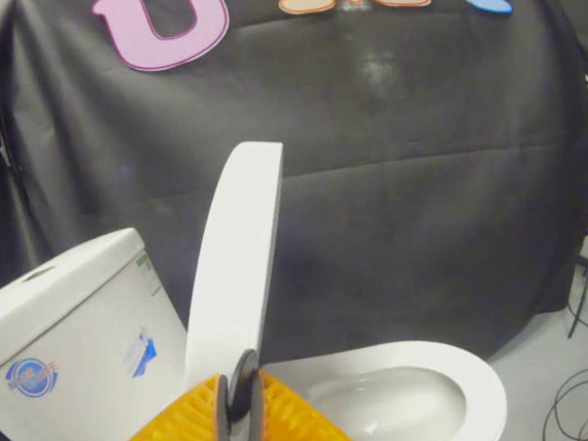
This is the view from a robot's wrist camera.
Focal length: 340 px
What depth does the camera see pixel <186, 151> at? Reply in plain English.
From where the picture was taken, pixel <186, 151> is about 26.4 in away.
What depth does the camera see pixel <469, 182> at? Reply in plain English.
From where the picture was taken, pixel <469, 182> is about 26.2 in away.
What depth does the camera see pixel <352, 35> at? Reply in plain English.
From where the picture was taken, pixel <352, 35> is about 23.3 in away.
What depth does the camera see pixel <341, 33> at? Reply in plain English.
From where the picture was taken, pixel <341, 33> is about 23.3 in away.
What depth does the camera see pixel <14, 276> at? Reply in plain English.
From where the picture was taken, pixel <14, 276> is about 19.1 in away.
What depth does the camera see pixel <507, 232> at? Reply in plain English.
From where the picture was taken, pixel <507, 232> is about 27.2 in away.
